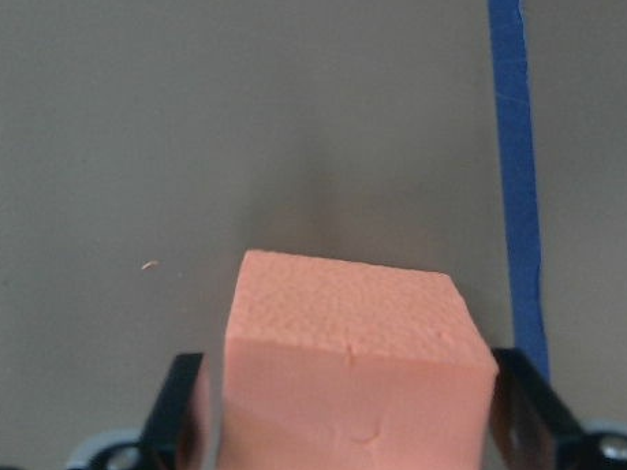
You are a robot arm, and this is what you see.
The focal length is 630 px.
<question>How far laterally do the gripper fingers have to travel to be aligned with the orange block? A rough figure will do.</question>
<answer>Right 1 millimetre</answer>
